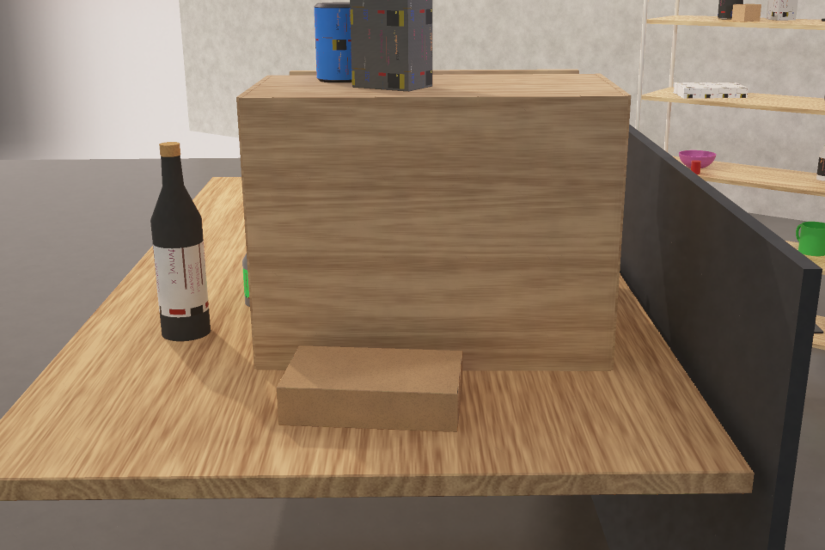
Query: What depth would a depth sensor at the camera report for the box seen at (x=372, y=388)? I need it in m. Return JSON.
Result: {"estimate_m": 1.18}
Query: Of the bottle seen at (x=179, y=254) and the spot at pixel (x=622, y=295), which lies nearer to the camera? Return JSON.
Result: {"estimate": "bottle seen at (x=179, y=254)"}
Query: What's the z-distance of the can seen at (x=333, y=42) from the camera? I need it in m. Return JSON.
Result: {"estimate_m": 1.36}
Query: Camera distance of the spot at pixel (x=314, y=132)? I need it in m. Return JSON.
Result: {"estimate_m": 1.25}
